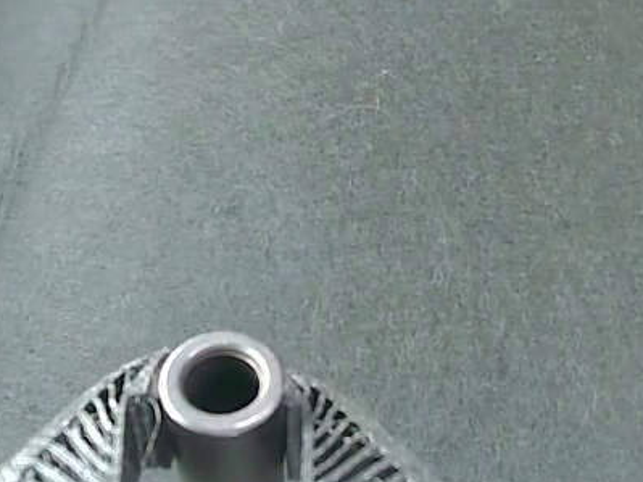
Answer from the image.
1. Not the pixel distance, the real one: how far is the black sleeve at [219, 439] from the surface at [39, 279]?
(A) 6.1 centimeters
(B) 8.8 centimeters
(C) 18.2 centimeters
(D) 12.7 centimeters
C
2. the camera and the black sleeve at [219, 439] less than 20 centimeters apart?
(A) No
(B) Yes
B
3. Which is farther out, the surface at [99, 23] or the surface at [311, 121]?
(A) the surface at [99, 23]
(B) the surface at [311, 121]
A
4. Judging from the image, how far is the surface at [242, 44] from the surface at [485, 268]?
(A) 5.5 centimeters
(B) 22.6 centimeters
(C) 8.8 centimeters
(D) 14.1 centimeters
D
